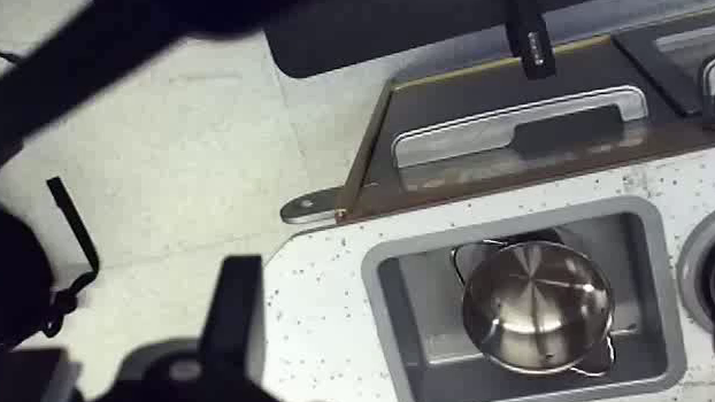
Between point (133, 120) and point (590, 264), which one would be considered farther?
point (133, 120)

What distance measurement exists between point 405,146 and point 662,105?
25.0 cm

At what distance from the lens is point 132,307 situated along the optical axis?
1.434m

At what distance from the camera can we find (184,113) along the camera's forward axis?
1.308 metres

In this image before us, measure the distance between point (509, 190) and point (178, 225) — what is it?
789 mm

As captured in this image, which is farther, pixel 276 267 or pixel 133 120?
pixel 133 120

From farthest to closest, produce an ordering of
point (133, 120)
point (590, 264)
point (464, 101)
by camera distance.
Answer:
1. point (133, 120)
2. point (464, 101)
3. point (590, 264)

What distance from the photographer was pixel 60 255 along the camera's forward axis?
142.2cm

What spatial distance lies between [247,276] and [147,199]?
4.144 ft

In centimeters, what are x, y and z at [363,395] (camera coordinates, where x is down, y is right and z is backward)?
(18.4, 0.6, -79.7)

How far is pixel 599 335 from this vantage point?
0.743 m

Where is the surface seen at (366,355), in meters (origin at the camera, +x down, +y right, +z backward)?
(0.143, 0.008, -0.782)

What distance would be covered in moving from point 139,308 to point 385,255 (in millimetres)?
806

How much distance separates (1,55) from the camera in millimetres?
1292

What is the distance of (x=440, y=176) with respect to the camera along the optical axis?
2.588ft

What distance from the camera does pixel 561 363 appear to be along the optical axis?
0.757 m

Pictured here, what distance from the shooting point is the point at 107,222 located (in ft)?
4.535

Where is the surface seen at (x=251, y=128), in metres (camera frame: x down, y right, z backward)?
(-0.114, -0.166, -1.309)

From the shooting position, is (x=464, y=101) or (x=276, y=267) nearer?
(x=276, y=267)

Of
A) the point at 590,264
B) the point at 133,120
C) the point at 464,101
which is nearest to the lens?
the point at 590,264

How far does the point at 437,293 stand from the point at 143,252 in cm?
74.6

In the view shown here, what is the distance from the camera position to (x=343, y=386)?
0.797 metres

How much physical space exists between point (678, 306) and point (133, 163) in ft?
2.960
